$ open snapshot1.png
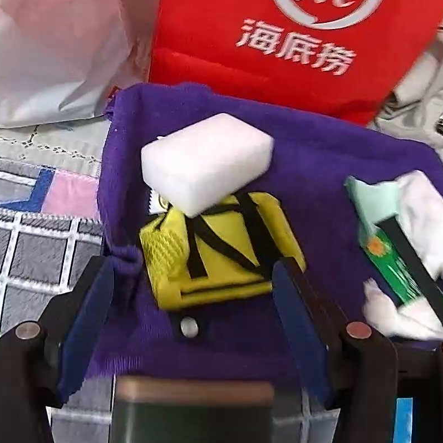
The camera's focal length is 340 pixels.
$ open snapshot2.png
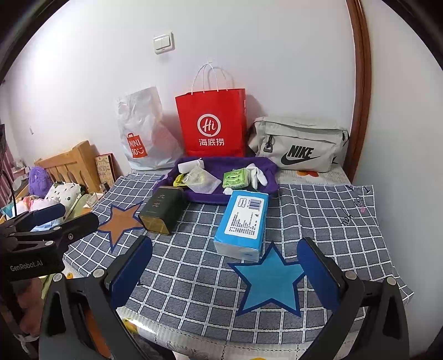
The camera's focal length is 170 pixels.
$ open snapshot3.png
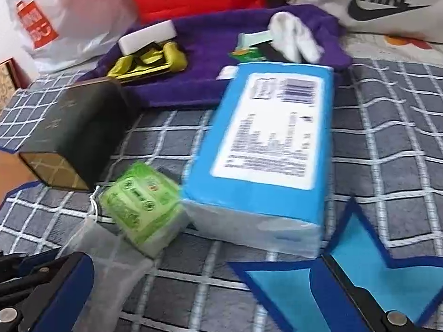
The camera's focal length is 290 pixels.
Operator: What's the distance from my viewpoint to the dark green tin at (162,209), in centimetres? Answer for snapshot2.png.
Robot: About 38.1 centimetres.
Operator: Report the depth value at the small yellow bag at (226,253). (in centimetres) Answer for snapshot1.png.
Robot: About 22.2 centimetres.
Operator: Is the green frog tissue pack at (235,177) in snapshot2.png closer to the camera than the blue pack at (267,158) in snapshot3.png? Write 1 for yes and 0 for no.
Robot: 0
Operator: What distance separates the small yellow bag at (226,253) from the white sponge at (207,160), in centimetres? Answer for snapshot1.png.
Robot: About 6.2 centimetres.
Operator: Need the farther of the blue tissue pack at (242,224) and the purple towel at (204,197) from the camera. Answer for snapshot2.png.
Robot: The purple towel.
